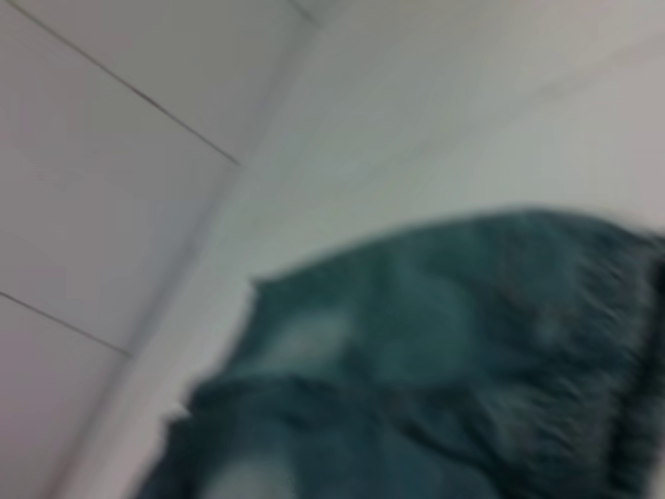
(1) Can you tell how far the point at pixel x=435, y=365 is from the camera?
Solution: 42.1 centimetres.
(2) Which sits in front relative to the camera, pixel x=364, y=225 or pixel x=155, y=159?
Solution: Pixel x=364, y=225.
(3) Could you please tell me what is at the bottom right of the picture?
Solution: A blue-green, denim-like garment
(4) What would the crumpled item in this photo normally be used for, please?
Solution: Wearing as clothing
(5) Checking: how far is pixel x=193, y=246 from my camera right now?
Solution: 106.8 centimetres.
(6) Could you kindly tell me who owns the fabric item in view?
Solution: Sorry, the photo can't show that.
